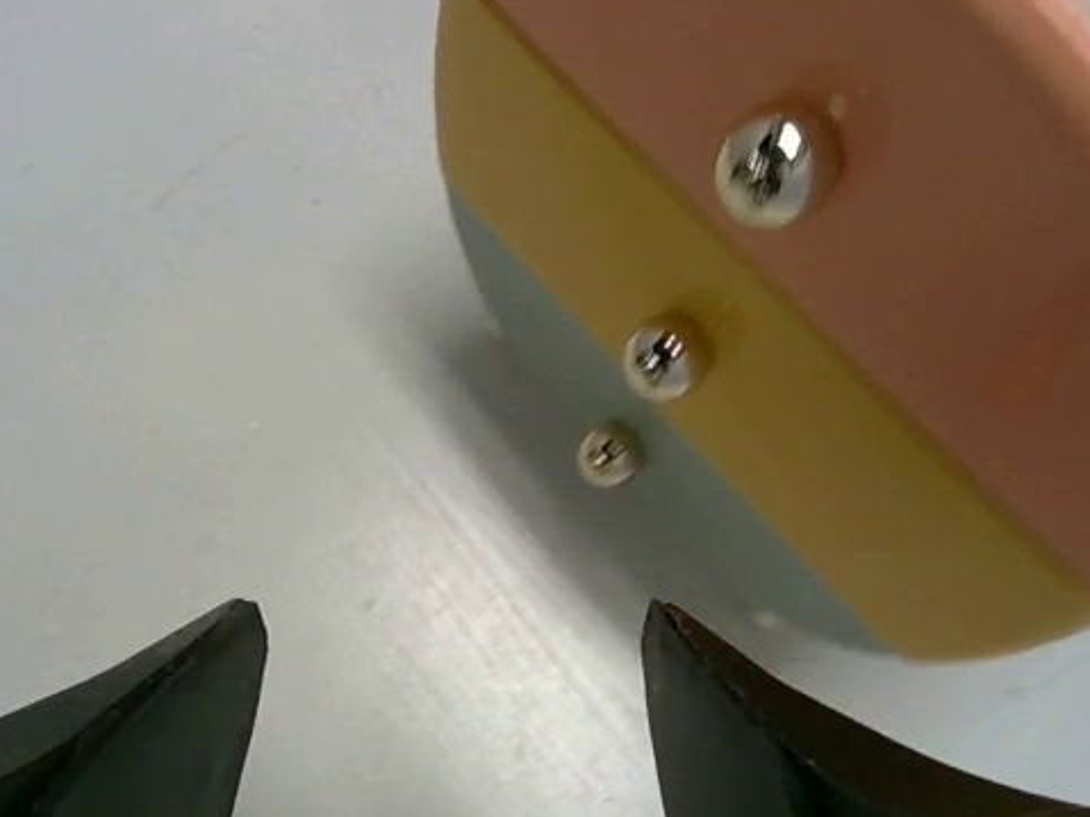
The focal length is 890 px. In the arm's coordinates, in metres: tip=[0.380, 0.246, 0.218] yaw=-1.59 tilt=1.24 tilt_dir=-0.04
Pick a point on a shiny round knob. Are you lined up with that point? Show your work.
Shiny round knob: at (779, 160)
Going straight down, the gripper lands at: (428, 747)
Gap right in the image ~ 0.057 m
Gap up in the image ~ 0.084 m
Image right, in the arm's axes = (cos(yaw), sin(yaw)) = (cos(-1.59), sin(-1.59)) = (-0.019, -1.000)
Image up, in the arm's axes = (-sin(yaw), cos(yaw)) = (1.000, -0.019)
Move = gap right * image right + gap up * image up = 0.057 * (-0.019, -1.000) + 0.084 * (1.000, -0.019) = (0.083, -0.059) m
Goal = tip + move = (0.380, 0.246) + (0.083, -0.059) = (0.463, 0.187) m
Length of the move = sqrt(0.083**2 + (-0.059)**2) = 0.102 m
Lined up (within 0.02 m)? 0.102 >= 0.02, so no
